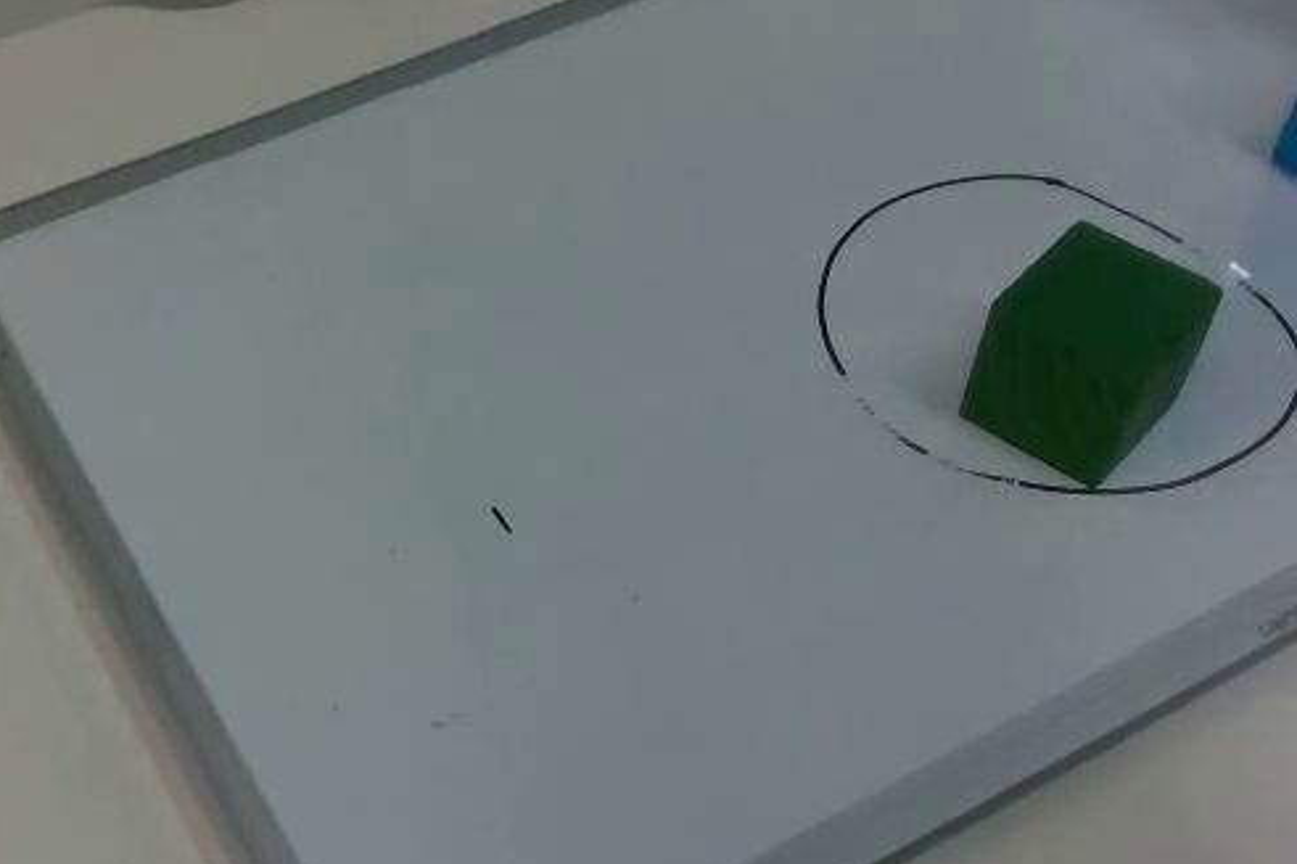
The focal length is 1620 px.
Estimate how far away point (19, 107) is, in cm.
67.1
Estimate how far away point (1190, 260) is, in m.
0.563
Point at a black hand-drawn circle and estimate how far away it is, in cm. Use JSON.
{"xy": [875, 395], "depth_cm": 52.9}
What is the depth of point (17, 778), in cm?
45.7
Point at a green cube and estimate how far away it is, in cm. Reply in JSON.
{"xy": [1086, 352], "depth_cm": 47.0}
